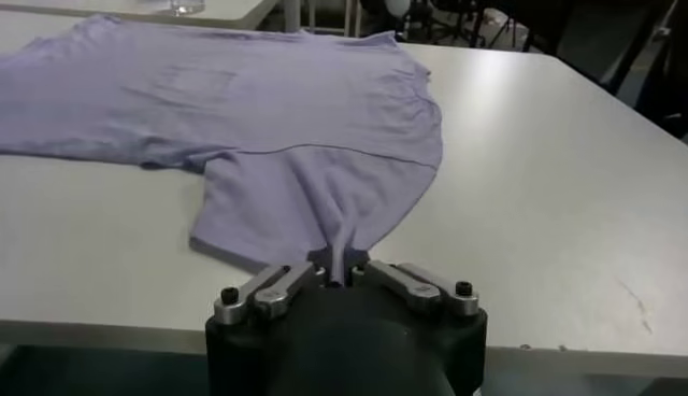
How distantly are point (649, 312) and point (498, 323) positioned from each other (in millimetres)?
115

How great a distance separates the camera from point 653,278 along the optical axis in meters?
0.276

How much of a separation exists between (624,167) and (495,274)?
25.9cm

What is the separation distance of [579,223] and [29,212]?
45.7 cm

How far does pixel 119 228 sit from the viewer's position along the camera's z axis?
26.5 centimetres

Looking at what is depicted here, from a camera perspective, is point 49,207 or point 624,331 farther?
point 49,207

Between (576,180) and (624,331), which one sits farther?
(576,180)

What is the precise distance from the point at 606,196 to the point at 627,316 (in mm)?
153

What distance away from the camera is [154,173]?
321mm

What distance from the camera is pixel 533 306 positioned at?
0.249 metres

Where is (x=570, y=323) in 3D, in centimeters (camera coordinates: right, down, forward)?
(15.1, 8.2, 24.0)

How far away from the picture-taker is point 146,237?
0.854 ft

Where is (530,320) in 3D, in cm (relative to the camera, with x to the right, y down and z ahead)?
(12.4, 8.0, 24.0)

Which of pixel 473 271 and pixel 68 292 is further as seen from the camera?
pixel 473 271

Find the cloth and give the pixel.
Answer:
(278, 118)

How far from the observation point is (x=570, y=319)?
9.55 inches

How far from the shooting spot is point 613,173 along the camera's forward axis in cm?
38.9

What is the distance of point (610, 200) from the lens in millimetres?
351
